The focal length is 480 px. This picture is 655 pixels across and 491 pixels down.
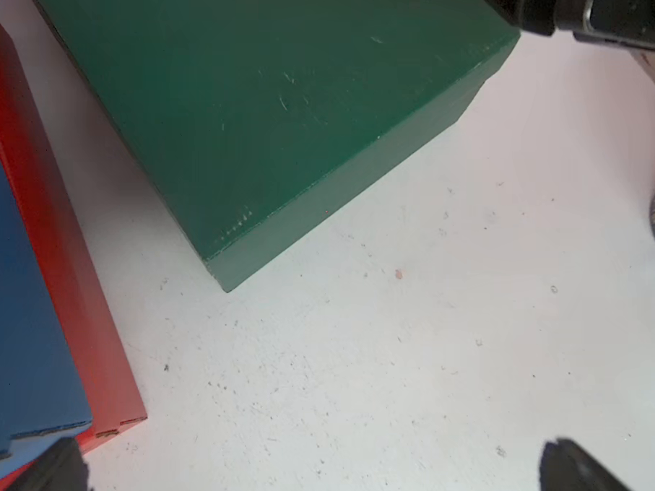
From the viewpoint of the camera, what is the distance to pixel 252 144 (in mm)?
278

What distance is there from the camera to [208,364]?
35.7 centimetres

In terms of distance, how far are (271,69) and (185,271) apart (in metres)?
0.16

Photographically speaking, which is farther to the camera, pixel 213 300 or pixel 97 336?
pixel 213 300

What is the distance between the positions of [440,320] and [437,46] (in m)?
0.19

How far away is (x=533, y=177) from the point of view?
1.389ft

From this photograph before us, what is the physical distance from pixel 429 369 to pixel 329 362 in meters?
0.07

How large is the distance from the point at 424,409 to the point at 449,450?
0.098 feet

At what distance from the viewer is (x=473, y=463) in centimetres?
36.2

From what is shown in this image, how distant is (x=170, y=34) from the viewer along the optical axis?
290 mm

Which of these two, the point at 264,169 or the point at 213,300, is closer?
the point at 264,169

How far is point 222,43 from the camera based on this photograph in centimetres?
29.2

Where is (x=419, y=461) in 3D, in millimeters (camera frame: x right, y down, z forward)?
(63, 139, 358)

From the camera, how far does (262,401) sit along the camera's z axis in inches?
13.99

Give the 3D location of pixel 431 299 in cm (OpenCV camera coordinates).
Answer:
(8.0, 3.7, 38.8)

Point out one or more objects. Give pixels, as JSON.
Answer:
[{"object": "red box", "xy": [40, 216]}]

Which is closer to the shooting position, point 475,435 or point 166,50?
point 166,50

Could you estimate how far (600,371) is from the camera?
1.277 feet
